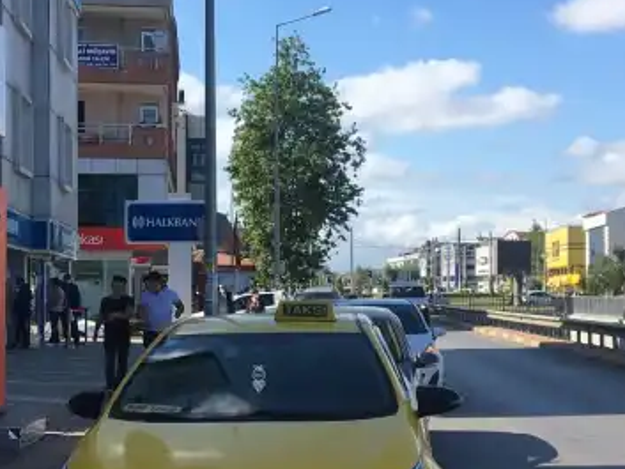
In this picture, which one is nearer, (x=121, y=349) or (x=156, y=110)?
(x=121, y=349)

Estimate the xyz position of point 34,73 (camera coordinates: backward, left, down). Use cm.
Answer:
(-2611, 633, -367)

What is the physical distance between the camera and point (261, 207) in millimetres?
56565

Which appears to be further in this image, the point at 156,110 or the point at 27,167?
the point at 156,110

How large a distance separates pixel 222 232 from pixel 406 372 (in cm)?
4782

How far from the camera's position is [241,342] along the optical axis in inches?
255

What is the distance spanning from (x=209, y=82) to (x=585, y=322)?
1731 cm

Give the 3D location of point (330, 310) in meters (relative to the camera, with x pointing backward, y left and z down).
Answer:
(-7.00, -0.11, 0.46)

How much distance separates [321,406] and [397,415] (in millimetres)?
396

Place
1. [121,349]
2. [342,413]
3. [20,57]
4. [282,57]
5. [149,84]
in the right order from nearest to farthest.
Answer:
[342,413] < [121,349] < [20,57] < [149,84] < [282,57]

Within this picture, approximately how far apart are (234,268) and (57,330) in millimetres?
23071

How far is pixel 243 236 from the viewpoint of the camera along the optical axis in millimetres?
60714

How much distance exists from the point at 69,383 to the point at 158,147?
30.3 m

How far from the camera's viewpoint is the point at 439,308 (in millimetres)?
68219

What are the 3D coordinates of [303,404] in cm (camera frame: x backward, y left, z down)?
(-586, 5, 87)

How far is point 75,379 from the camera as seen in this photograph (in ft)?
61.8

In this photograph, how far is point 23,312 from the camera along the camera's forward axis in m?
25.6

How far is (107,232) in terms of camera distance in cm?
4664

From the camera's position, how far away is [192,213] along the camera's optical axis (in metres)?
16.3

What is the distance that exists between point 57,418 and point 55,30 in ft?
52.8

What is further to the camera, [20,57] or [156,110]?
[156,110]

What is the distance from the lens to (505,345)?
34259 millimetres

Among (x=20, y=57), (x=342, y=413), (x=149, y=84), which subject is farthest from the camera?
(x=149, y=84)
